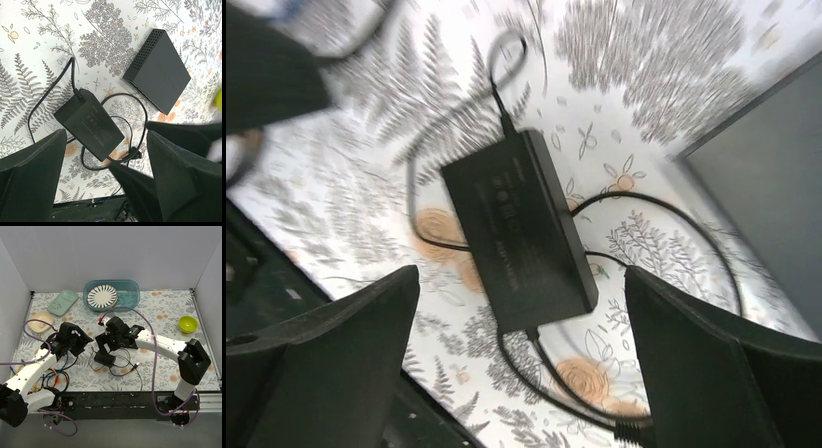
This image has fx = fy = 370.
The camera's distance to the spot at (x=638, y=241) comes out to 22.4 centimetres.
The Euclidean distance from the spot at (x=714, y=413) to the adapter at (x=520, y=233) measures 13.3 centimetres.
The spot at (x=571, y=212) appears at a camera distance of 23.0 centimetres.
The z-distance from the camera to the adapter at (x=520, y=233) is 19.9 centimetres.
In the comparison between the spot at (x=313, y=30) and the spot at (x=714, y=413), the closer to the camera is the spot at (x=714, y=413).
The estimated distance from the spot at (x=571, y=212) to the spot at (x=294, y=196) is 21.8 centimetres.
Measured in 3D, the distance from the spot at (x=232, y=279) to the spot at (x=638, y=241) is 35.0 centimetres.
